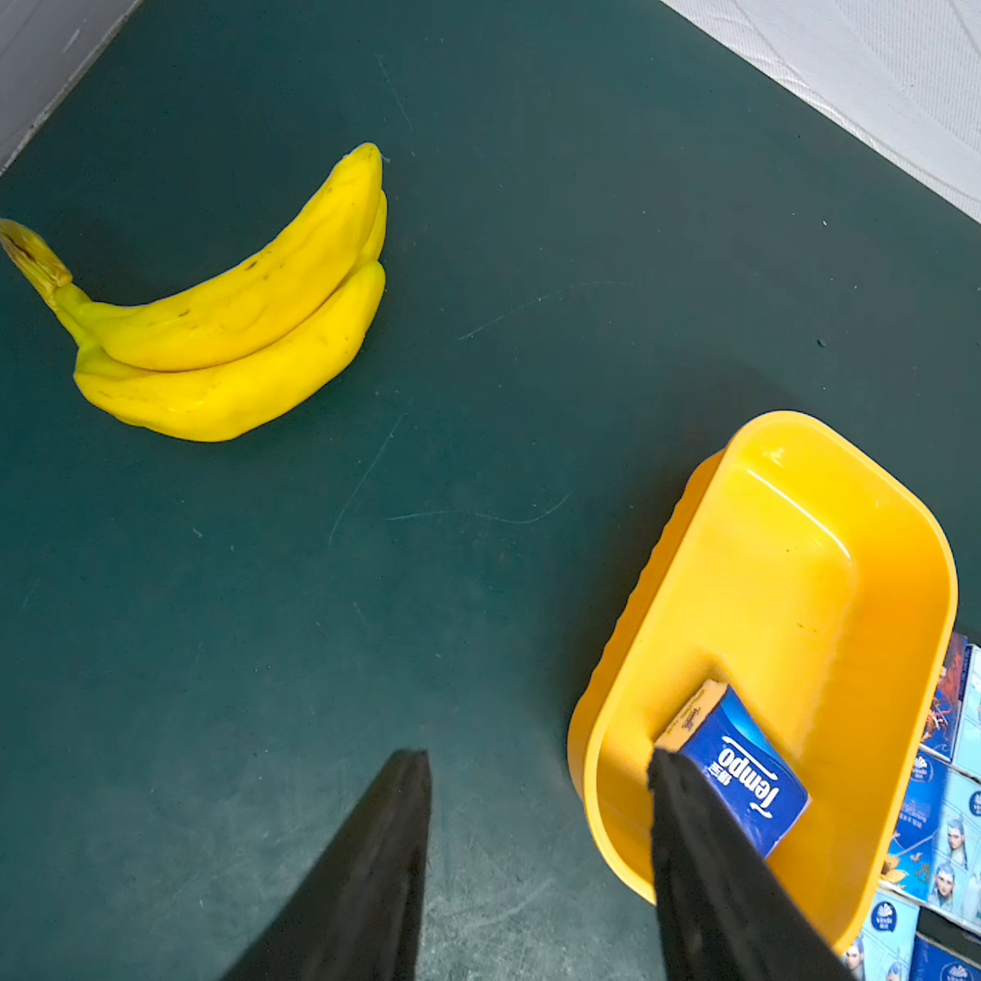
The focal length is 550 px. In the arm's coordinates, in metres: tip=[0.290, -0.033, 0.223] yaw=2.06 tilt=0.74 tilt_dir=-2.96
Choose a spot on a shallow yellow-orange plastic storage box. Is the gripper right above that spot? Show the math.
Shallow yellow-orange plastic storage box: pixel (798, 587)
Where the gripper would land: (438, 673)
Gap right in the picture ≈ 0.227 m
Gap up in the picture ≈ 0.045 m
Picture right, in the arm's axes = (cos(yaw), sin(yaw)) = (cos(2.06), sin(2.06)) = (-0.470, 0.883)
Picture up, in the arm's axes = (-sin(yaw), cos(yaw)) = (-0.883, -0.470)
Move = gap right × picture right + gap up × picture up = 0.227 × (-0.470, 0.883) + 0.045 × (-0.883, -0.470) = (-0.146, 0.179) m
Target = tip + move = (0.290, -0.033) + (-0.146, 0.179) = (0.144, 0.146) m
Length of the move = √((-0.146)² + 0.179²) = 0.231 m
Lined up (within 0.02 m)? 0.231 ≥ 0.02, so no
